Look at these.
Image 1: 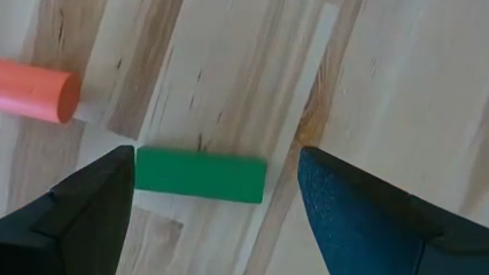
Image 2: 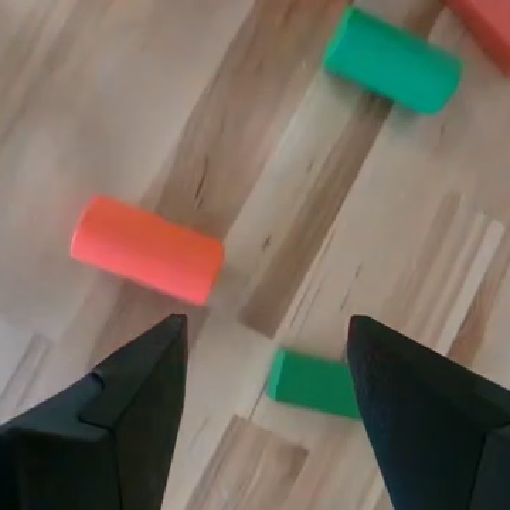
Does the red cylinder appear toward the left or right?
Left
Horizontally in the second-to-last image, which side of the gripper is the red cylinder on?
Left
